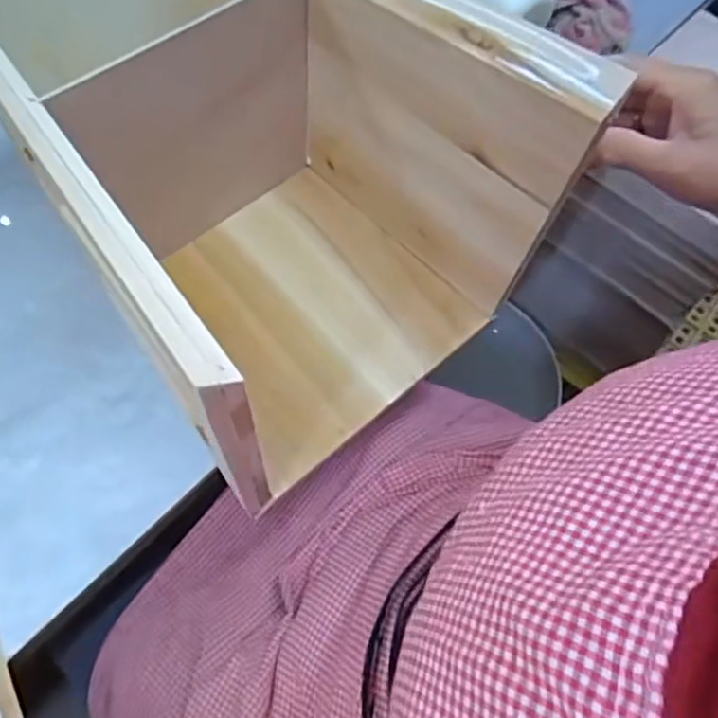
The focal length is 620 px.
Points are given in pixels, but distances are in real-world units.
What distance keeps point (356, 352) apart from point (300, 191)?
0.15m

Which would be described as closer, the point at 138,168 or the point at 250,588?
the point at 138,168

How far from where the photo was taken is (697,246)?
2.051ft

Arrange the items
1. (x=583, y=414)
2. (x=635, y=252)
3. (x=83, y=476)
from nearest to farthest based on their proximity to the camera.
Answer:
(x=583, y=414)
(x=83, y=476)
(x=635, y=252)

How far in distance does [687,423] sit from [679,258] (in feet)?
1.60

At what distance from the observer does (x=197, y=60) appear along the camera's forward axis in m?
0.36

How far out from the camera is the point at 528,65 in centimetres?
30.3

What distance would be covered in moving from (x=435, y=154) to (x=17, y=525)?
0.37 metres

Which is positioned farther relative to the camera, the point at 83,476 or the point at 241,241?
the point at 241,241

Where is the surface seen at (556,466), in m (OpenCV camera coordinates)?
(0.070, 0.037, 0.243)

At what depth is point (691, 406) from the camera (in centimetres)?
23.2

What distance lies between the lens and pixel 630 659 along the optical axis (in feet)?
0.55

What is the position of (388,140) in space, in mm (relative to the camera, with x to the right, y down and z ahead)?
(20, -153, 419)

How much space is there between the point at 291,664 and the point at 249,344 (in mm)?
223

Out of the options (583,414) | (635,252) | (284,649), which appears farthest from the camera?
(635,252)

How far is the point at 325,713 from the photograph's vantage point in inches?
16.73

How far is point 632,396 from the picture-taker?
10.49 inches

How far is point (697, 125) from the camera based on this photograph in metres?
0.37

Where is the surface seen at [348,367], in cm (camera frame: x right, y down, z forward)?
(-1.0, 0.4, 46.1)

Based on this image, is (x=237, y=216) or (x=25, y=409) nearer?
(x=25, y=409)

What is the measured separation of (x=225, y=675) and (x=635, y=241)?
55.2 centimetres

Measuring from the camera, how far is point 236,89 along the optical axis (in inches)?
15.64

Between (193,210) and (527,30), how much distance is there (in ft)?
0.89
